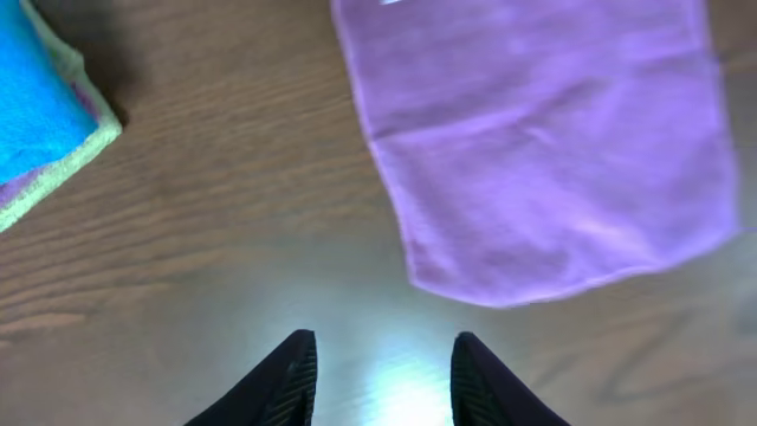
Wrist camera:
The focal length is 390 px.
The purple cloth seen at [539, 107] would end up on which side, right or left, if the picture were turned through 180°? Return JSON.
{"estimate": "left"}

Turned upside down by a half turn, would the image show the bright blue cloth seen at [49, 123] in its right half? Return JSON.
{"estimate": "yes"}

